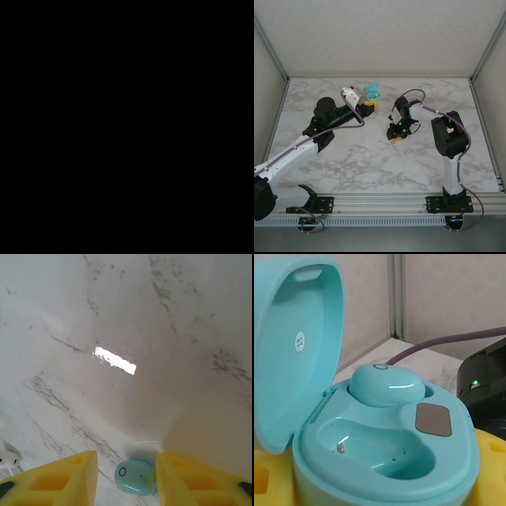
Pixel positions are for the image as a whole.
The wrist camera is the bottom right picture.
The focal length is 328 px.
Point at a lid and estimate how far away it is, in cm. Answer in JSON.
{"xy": [272, 363], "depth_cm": 7.5}
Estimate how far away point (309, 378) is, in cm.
9.7
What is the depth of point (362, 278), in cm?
76.5
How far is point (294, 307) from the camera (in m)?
0.082
